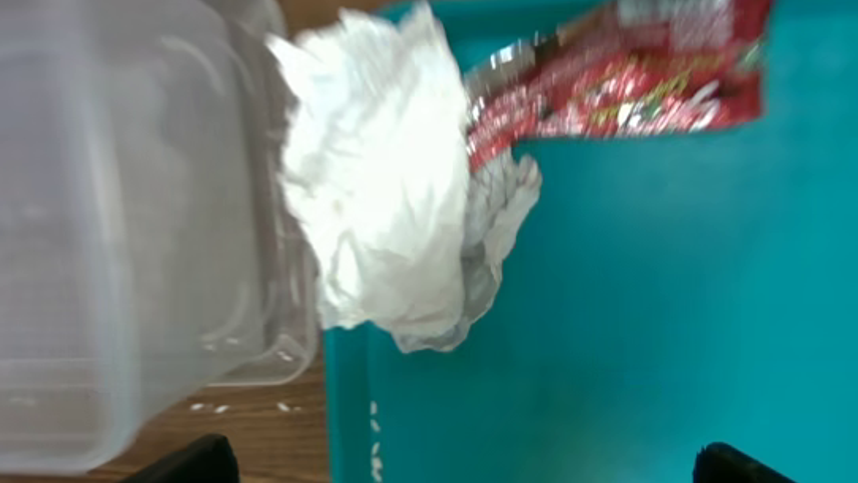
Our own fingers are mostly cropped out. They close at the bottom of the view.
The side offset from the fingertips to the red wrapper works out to 68 mm right.
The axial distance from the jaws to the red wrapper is 131 mm.
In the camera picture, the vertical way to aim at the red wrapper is up.
